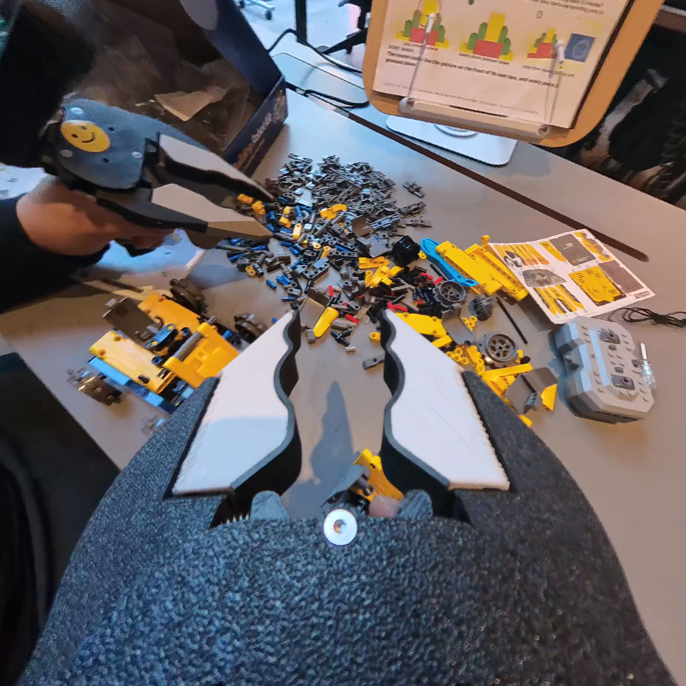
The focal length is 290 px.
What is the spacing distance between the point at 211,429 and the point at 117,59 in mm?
541

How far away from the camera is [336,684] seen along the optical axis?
3.6cm

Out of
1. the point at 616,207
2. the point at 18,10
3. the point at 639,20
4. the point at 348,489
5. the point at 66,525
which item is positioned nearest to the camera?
the point at 18,10

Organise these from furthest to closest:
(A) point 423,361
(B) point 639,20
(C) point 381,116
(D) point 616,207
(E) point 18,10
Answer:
(C) point 381,116
(D) point 616,207
(B) point 639,20
(E) point 18,10
(A) point 423,361

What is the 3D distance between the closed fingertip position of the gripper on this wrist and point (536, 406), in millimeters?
225

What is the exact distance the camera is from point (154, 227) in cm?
22.8

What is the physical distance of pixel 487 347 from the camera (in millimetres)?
297

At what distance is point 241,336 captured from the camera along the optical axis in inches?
11.01

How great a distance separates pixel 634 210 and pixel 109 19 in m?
0.776

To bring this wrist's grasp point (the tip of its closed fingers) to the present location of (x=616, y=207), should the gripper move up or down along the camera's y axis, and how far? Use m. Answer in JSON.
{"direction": "up", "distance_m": 0.200}

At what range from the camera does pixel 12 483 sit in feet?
0.997

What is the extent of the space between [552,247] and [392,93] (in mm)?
314

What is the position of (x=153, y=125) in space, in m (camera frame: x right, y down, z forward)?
(-0.156, -0.179, 0.237)

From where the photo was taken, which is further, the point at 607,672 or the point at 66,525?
the point at 66,525

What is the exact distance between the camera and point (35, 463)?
31.8cm

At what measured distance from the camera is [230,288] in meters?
0.327

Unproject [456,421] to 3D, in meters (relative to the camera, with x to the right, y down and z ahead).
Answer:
(0.030, 0.021, 0.078)

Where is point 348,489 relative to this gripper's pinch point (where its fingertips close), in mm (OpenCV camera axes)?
(5, 128, 71)

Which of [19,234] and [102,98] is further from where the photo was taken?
[102,98]

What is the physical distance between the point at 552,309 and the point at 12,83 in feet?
1.507

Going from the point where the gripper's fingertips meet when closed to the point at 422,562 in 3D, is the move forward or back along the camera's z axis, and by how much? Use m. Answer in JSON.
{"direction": "back", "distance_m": 0.106}

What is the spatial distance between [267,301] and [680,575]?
1.411ft

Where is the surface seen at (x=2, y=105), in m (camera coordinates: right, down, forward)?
(-0.190, -0.133, 0.161)

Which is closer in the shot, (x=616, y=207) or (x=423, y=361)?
(x=423, y=361)

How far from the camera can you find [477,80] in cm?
39.4

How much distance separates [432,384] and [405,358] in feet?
0.049

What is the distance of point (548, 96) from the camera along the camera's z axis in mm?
392
